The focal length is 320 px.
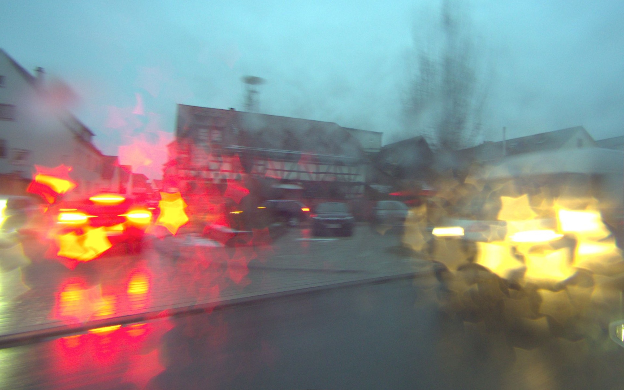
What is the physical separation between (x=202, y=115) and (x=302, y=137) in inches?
878

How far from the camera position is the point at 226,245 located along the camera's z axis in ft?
30.0

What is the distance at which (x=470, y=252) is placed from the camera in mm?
5590

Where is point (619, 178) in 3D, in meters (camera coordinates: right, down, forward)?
(5.23, -0.32, 5.48)

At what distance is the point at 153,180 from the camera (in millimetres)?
24412

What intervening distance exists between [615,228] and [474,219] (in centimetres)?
208

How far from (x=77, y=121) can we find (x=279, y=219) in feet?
98.6

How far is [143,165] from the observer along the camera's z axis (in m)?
8.28

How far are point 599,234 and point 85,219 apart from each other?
10261 mm

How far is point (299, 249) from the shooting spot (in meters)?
8.72

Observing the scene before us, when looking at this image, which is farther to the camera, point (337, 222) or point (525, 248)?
point (337, 222)

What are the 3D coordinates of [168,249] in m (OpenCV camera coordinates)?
(-3.90, 1.35, 8.57)

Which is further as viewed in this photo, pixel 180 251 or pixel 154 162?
pixel 154 162

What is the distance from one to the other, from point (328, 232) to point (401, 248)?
4312 millimetres

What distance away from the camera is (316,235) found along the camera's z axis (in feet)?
38.1

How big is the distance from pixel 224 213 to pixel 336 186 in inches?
565

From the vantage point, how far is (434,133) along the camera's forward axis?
9800 millimetres

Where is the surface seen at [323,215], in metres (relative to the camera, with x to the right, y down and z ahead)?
(0.36, 0.70, 13.11)

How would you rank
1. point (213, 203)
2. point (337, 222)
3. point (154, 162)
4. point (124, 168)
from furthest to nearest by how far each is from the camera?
point (154, 162)
point (213, 203)
point (337, 222)
point (124, 168)

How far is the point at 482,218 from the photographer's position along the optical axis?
5.58 m

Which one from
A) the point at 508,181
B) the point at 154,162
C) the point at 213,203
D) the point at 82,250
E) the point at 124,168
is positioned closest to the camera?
the point at 508,181

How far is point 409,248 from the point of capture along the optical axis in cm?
905

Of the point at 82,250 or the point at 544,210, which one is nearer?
the point at 544,210
